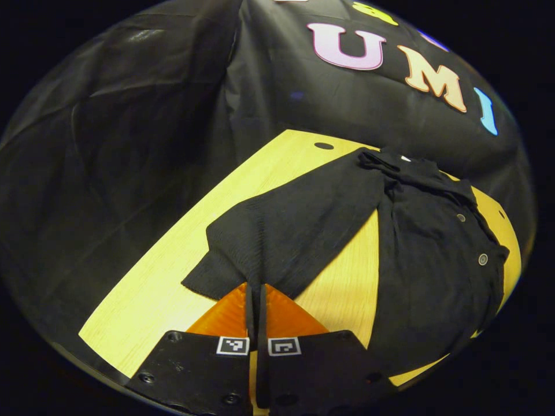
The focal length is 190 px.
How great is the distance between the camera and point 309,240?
0.591 ft

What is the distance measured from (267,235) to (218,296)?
0.266 feet

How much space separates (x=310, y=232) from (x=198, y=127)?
546mm

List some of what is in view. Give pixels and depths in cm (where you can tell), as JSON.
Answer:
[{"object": "black buttoned garment", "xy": [433, 271]}, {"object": "yellow wooden table", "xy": [161, 300], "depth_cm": 11.1}]

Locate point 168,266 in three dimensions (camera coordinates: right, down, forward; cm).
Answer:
(-10.0, 6.2, 14.1)

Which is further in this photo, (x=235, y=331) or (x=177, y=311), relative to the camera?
(x=177, y=311)

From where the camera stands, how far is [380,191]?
0.258 meters

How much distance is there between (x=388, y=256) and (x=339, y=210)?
0.288 feet

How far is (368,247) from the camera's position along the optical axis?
181 mm

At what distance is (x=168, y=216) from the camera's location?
1.629ft

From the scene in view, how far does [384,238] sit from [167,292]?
9.14 inches

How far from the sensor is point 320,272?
0.154 meters

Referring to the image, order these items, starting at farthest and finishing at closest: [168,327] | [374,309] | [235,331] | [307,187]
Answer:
[307,187], [374,309], [168,327], [235,331]

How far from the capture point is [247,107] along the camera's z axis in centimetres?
63.8

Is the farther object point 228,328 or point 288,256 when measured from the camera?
point 288,256

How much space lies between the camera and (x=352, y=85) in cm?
49.1

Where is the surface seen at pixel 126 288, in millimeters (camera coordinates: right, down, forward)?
(-137, 85, 109)

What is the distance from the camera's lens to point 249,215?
0.630 feet
